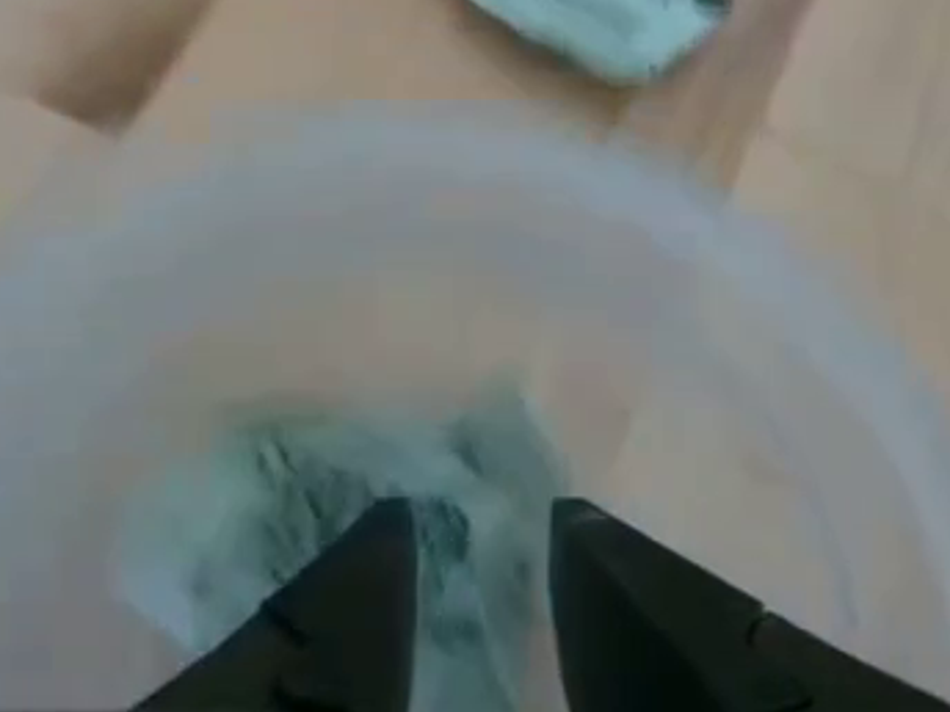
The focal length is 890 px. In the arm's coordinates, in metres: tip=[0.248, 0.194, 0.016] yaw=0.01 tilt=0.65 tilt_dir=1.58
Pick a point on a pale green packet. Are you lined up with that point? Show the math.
Pale green packet: pixel (305, 528)
Where the gripper would land if lowered vertically: (467, 551)
Gap right in the picture ≈ -0.024 m
Gap up in the picture ≈ 0.002 m
Picture right, in the arm's axes = (cos(yaw), sin(yaw)) = (cos(0.01), sin(0.01)) = (1.000, 0.010)
Picture up, in the arm's axes = (-sin(yaw), cos(yaw)) = (-0.010, 1.000)
Move = gap right × picture right + gap up × picture up = -0.024 × (1.000, 0.010) + 0.002 × (-0.010, 1.000) = (-0.024, 0.002) m
New position = tip + move = (0.248, 0.194) + (-0.024, 0.002) = (0.224, 0.196) m
Length of the move = √((-0.024)² + 0.002²) = 0.024 m
Lined up (within 0.02 m)? 0.024 ≥ 0.02, so no
